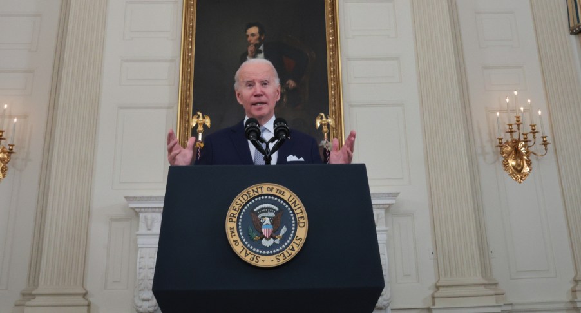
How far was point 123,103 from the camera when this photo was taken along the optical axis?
5.13 m

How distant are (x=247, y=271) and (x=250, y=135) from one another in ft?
1.94

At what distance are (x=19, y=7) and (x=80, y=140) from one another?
6.01 feet

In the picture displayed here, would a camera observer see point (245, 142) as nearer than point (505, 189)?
Yes

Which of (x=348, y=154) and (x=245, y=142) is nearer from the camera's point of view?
(x=348, y=154)

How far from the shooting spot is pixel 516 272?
493 centimetres

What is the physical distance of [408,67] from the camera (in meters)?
5.35

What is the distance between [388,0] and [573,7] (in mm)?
2023

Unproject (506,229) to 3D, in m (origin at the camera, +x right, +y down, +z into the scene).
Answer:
(2.19, 0.74, 5.03)

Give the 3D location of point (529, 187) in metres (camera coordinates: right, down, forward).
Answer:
(2.47, 0.32, 5.14)

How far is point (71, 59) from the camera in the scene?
5188 millimetres

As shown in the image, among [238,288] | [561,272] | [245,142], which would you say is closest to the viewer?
[238,288]

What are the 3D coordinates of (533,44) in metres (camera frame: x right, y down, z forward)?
(2.71, -1.25, 5.55)

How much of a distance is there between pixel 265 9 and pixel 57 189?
9.31 ft

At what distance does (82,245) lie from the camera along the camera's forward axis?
15.5 ft

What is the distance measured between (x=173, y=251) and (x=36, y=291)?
356 centimetres

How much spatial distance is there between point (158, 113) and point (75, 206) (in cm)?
122

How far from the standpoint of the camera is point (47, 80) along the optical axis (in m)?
5.28

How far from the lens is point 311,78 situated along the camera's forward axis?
5242 mm

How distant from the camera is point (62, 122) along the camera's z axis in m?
5.01

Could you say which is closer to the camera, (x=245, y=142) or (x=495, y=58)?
(x=245, y=142)

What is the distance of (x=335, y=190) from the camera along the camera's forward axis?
180 centimetres

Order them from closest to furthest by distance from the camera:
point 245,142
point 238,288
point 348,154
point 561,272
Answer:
point 238,288
point 348,154
point 245,142
point 561,272
